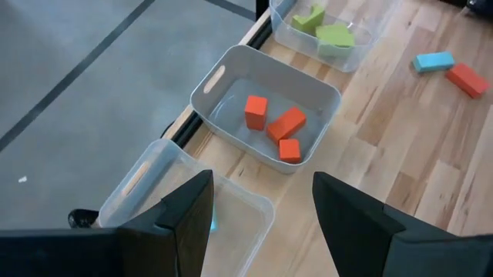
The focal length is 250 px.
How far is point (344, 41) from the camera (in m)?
0.449
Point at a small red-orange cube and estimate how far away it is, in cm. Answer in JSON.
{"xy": [256, 108], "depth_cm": 37.5}
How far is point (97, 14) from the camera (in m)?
1.789
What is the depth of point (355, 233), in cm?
7.4
